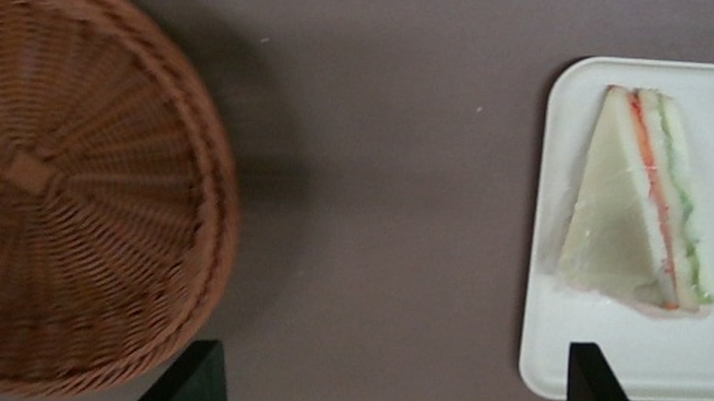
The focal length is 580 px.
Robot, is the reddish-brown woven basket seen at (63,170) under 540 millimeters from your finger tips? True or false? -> True.
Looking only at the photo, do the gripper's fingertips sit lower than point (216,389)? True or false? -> False.
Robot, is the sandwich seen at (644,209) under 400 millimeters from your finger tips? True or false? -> True.
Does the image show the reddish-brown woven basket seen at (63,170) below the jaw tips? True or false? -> False.
